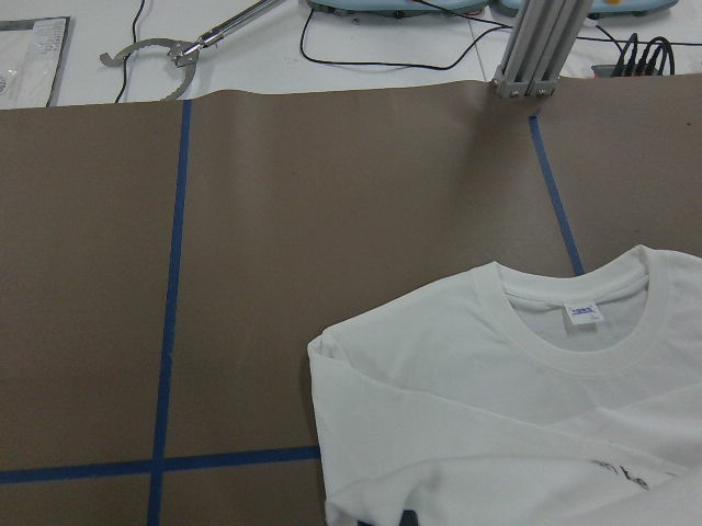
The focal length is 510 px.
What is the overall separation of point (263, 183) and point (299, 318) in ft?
0.524

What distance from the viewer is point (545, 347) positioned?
46.5 cm

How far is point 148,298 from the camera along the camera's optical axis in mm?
485

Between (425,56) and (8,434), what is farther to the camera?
(425,56)

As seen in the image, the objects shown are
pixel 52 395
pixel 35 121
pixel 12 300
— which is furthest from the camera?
pixel 35 121

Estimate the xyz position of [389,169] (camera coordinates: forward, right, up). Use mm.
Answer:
(557, 42, 106)

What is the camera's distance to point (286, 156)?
1.845 feet

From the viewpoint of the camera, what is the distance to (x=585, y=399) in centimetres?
44.3

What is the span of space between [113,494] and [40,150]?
1.247 feet

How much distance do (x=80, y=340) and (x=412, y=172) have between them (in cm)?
36.8

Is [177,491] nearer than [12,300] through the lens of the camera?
Yes

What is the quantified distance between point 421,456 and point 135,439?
23.9 cm

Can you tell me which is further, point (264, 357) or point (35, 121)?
point (35, 121)

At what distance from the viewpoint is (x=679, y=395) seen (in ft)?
1.464

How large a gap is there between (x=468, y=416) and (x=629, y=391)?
0.146 m

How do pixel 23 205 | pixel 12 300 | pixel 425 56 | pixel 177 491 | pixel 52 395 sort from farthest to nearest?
pixel 425 56
pixel 23 205
pixel 12 300
pixel 52 395
pixel 177 491

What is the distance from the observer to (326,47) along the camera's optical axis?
0.787 m

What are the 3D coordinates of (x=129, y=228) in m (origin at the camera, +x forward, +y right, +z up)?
(0.518, -0.225, 0.038)

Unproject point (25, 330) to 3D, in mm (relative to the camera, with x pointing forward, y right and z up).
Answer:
(468, -300, -59)

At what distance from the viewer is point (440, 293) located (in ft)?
1.611

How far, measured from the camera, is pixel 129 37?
792mm

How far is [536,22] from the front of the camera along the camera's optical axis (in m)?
0.513

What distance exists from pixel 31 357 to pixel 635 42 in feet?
2.753
